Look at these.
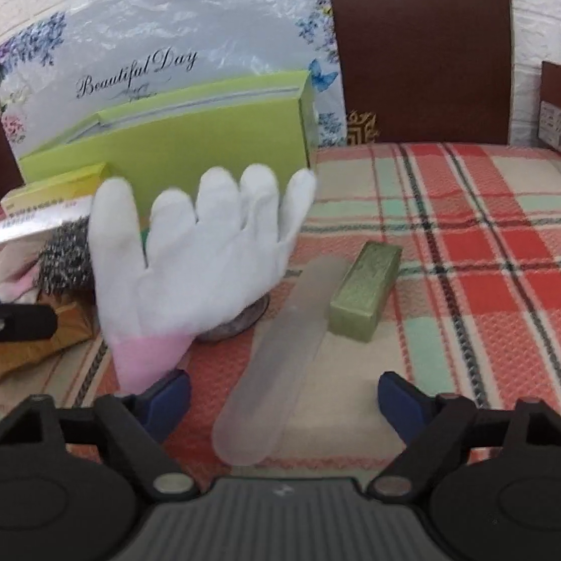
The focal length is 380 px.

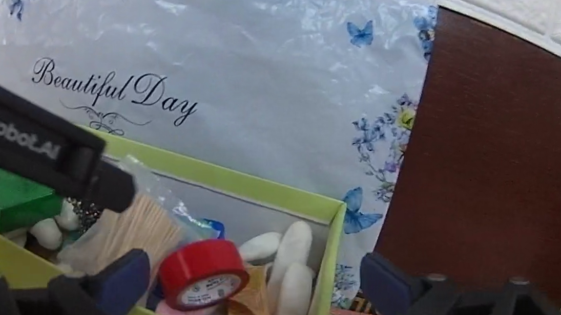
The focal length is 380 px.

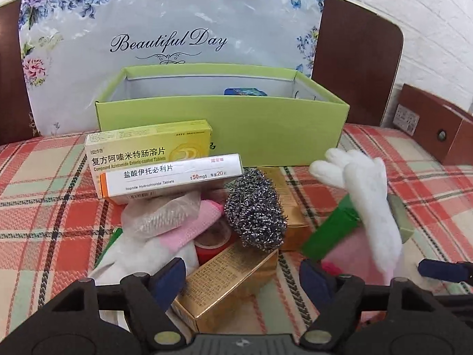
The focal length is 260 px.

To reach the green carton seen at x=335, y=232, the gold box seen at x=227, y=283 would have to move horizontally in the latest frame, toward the right.
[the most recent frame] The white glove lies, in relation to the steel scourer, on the right side of it in the image.
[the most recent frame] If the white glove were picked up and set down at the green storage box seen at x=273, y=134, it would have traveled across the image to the left.
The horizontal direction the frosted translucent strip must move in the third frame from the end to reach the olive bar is right.
